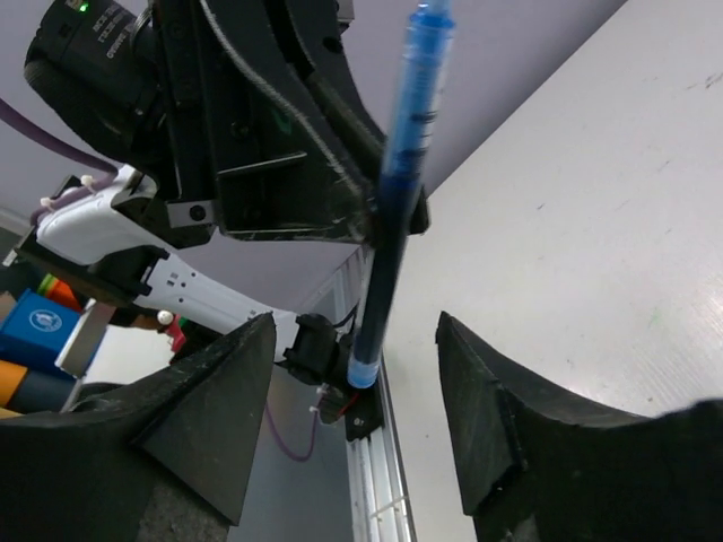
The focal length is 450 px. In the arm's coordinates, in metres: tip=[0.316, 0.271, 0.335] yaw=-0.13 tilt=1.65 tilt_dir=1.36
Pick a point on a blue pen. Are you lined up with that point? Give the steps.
Blue pen: at (430, 28)
Spot straight below the gripper: (712, 530)
Offset right in the picture: about 0.080 m (measured in the arm's xy plane; from this camera angle, the point appears left of the landing spot)
Offset up in the picture: about -0.011 m (measured in the arm's xy plane; from this camera angle, the point appears above the landing spot)
Picture right, in the arm's axes = (cos(yaw), sin(yaw)) = (cos(-0.13), sin(-0.13)) = (0.992, -0.130)
Picture up, in the arm's axes = (-sin(yaw), cos(yaw)) = (0.130, 0.992)
Move = offset right * picture right + offset up * picture up = 0.080 * (0.992, -0.130) + (-0.011) * (0.130, 0.992) = (0.078, -0.021) m
New position = tip + move = (0.316, 0.271) + (0.078, -0.021) = (0.394, 0.250) m
Length of the move = sqrt(0.078^2 + (-0.021)^2) = 0.081 m
Lined up (within 0.02 m)? 0.081 >= 0.02, so no
